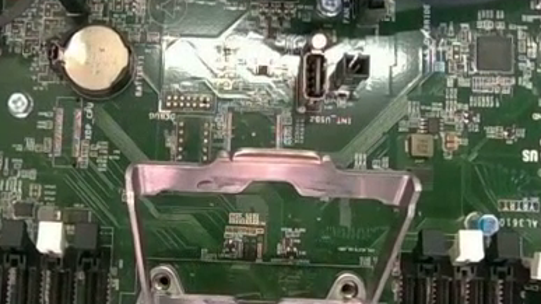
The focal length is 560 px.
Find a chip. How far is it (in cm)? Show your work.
Location: (495, 55)
Edges: (475, 53), (513, 53)
Apparent size = 513 - 475 = 38 px
Real size: about 1.2 cm
Depth = focal length * real size / apparent size = 560 * 1.2 / 38 = 17.7 cm
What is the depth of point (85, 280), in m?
0.163
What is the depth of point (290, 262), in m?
0.167
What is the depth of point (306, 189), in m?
0.167
